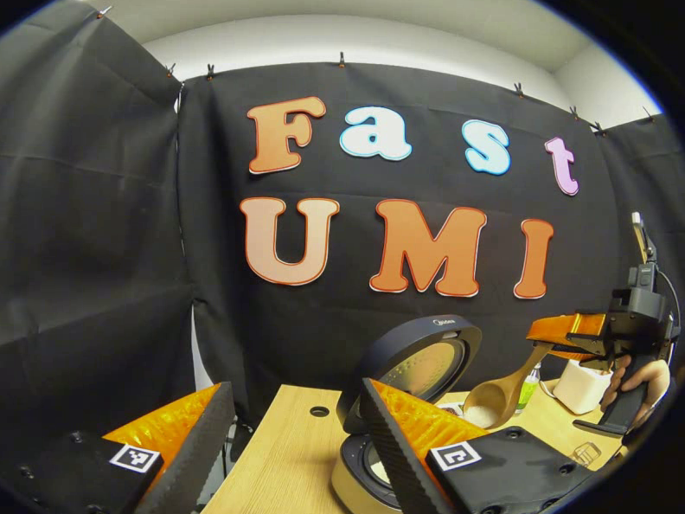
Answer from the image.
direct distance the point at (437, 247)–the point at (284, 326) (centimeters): 59.7
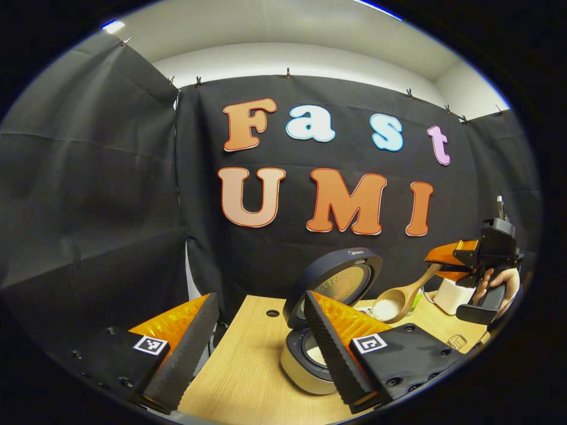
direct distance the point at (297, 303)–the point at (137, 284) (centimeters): 62.6
